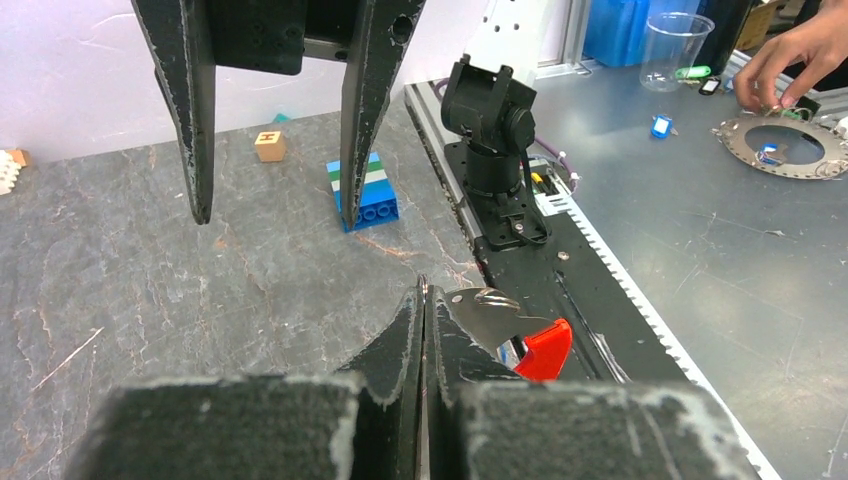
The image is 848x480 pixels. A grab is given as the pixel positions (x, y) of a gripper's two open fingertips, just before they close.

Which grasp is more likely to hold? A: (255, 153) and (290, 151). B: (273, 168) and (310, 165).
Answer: A

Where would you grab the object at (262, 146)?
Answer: [[254, 153], [291, 150]]

